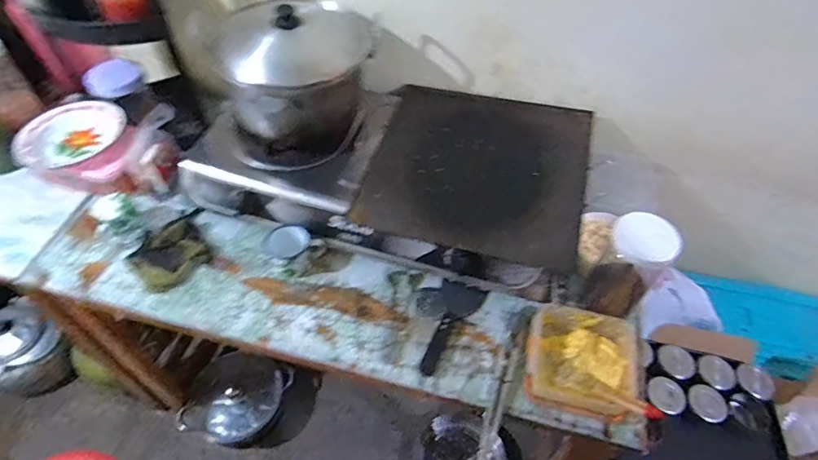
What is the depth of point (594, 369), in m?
0.739
